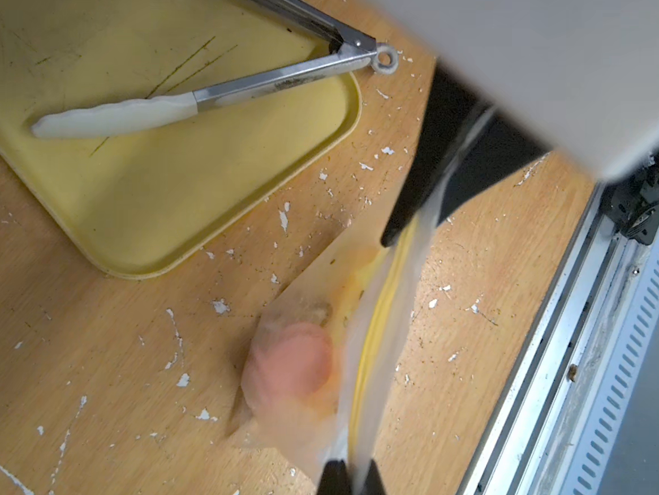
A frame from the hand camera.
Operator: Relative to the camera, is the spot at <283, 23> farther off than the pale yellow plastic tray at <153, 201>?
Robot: Yes.
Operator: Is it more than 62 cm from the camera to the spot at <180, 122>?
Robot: No.
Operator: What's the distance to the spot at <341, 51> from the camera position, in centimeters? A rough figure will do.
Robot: Approx. 29 cm.
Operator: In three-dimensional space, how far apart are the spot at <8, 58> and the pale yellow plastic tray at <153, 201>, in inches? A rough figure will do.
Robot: Approx. 4 in.
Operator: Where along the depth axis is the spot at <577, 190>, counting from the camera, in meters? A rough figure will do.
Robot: Approx. 0.39 m.
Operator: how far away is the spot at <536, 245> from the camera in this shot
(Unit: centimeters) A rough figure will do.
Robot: Approx. 36 cm.
